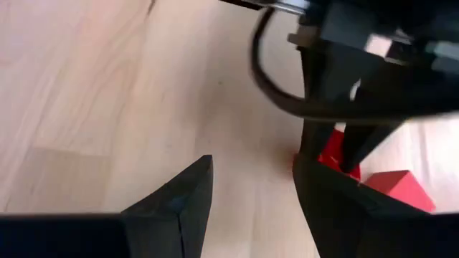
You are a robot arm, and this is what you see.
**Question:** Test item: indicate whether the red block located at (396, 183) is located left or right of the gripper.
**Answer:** Right.

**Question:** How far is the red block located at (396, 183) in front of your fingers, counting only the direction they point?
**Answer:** 0.040 m.

